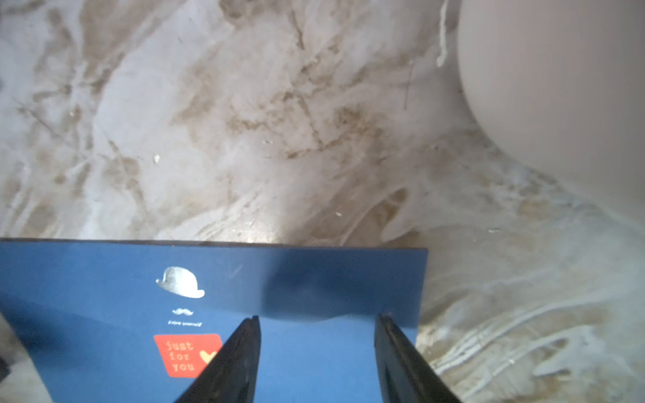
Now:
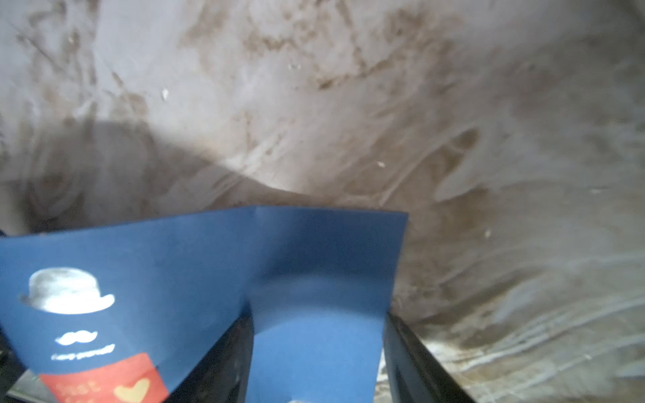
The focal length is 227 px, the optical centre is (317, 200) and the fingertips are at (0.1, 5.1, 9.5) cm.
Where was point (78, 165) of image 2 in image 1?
[64, 217]
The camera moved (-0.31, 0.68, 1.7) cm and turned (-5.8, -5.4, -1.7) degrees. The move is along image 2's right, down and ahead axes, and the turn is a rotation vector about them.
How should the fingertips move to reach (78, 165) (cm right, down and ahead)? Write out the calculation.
Match in image 1: (64, 217)
Lens distortion: small
Corrected for the turn = (64, 217) rotated by (5.8, 5.4, 1.7) degrees = (108, 187)
Shift in x = 108 - 78 = 30 px
Pixels from centre = 108 - 317 = -209 px
Depth = (focal length * move right - pixels from centre * move ahead) / shift = (227 * (-0.31) - (-209) * 1.7) / 30 = (-70.37 - (-355.3)) / 30 = 284.93 / 30 = 9.5 cm
Right of the camera = (x - centre x) * depth / focal length = (78 - 317) * 9.5 / 227 = -10.0 cm
Down from the camera = (y - centre y) * depth / focal length = (165 - 200) * 9.5 / 227 = -1.5 cm
Offset = (right, down, depth) - fingertips = (-10.0, -1.5, 9.5) - (0.1, 5.1, 9.5) = (-10.1, -6.6, 0.0) cm
Between the fingers? no
